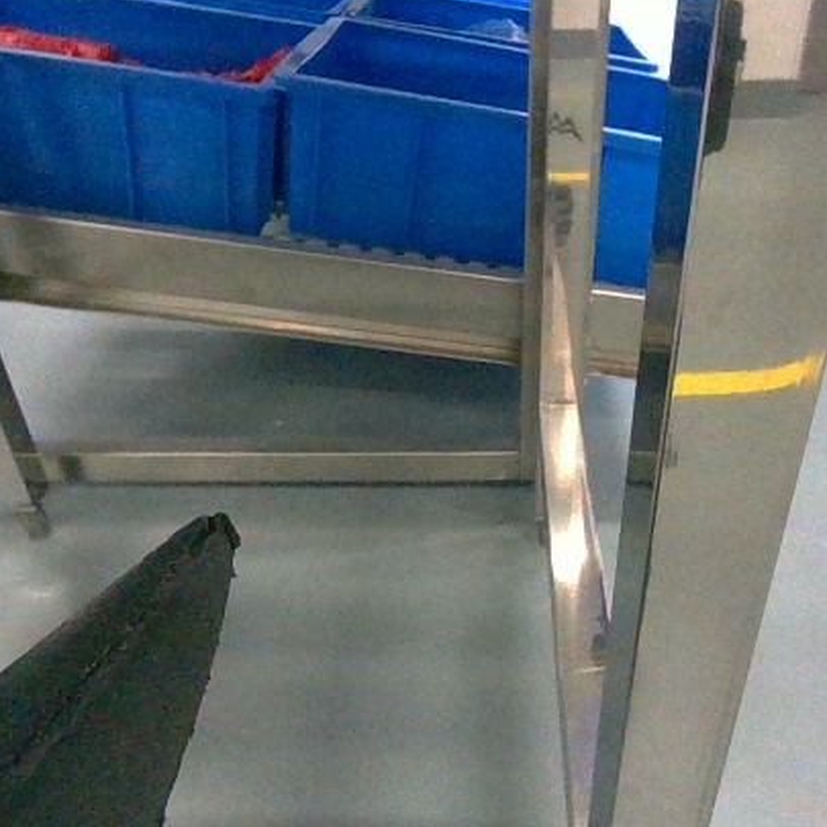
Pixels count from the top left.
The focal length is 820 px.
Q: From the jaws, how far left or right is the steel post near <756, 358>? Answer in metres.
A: 0.057m right.
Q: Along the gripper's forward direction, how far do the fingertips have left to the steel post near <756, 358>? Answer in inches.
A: 3.9in.
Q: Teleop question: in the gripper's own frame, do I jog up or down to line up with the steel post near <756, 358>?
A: Down.
